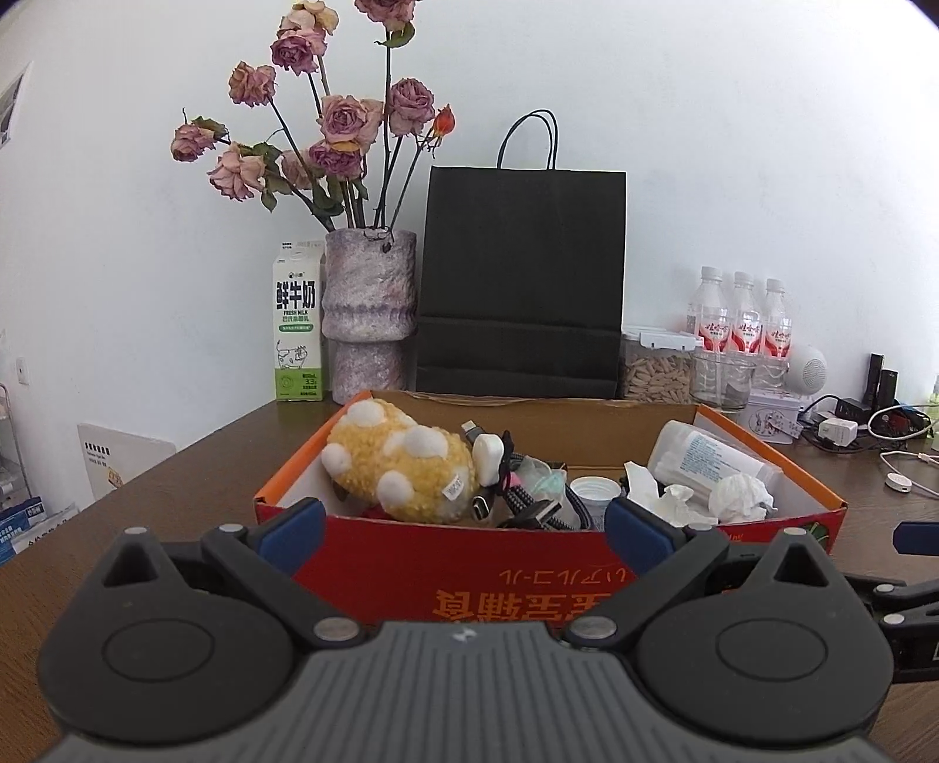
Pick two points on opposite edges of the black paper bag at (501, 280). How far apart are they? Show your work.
Physical size ~ 24.6 cm
Endpoints: (422, 277), (622, 287)
Apparent size = sqrt((622 - 422)**2 + (287 - 277)**2) = 200 px
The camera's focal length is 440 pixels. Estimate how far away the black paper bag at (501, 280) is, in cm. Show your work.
Depth = focal length * physical size / apparent size = 440 * 24.6 / 200 = 54.1 cm
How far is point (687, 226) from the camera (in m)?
0.57
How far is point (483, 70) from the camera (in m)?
0.55
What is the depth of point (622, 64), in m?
0.51
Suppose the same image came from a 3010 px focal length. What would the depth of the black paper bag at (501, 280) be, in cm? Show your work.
Depth = focal length * physical size / apparent size = 3010 * 24.6 / 200 = 370.2 cm
